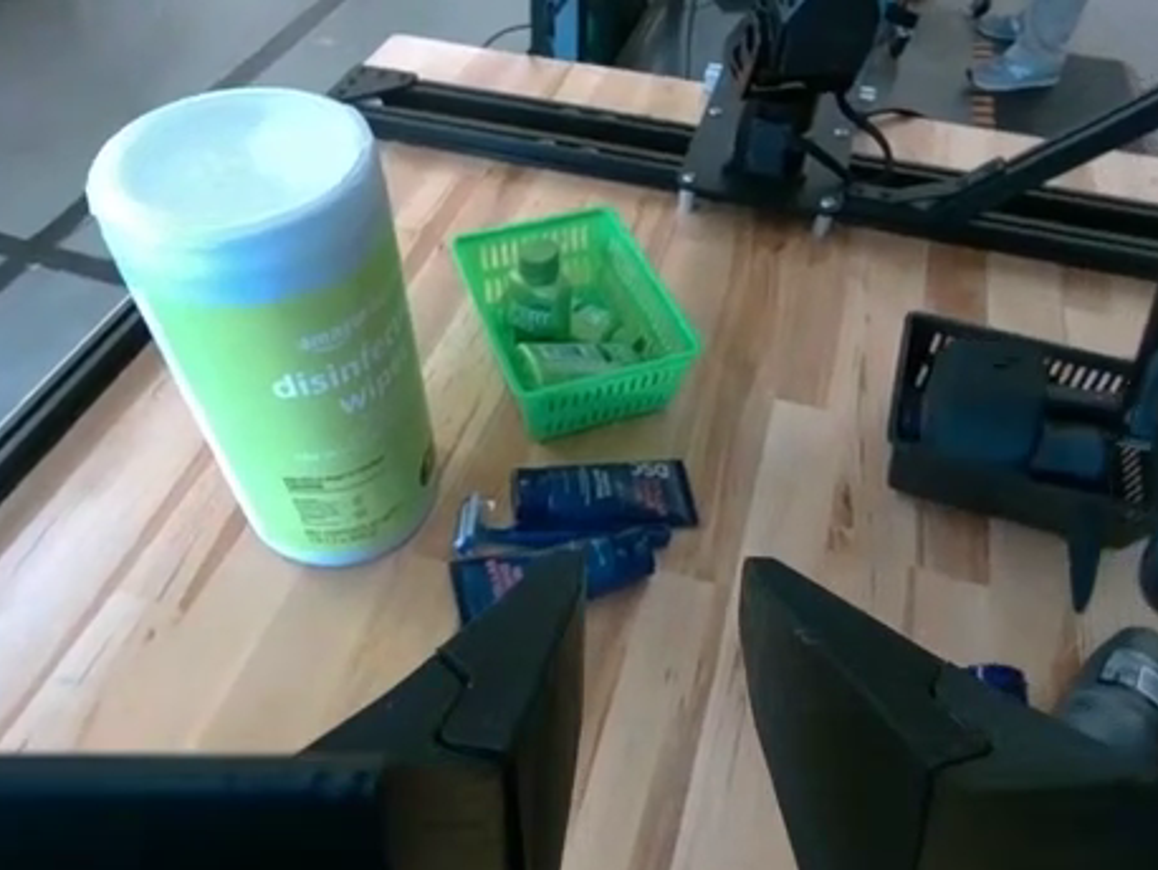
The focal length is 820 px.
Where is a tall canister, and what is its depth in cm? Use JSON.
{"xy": [238, 190], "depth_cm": 29.1}
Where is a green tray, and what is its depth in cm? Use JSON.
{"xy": [610, 274], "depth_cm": 55.6}
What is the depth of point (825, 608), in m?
0.086
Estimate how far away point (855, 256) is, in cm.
61.7
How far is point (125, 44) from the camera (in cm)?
269.3
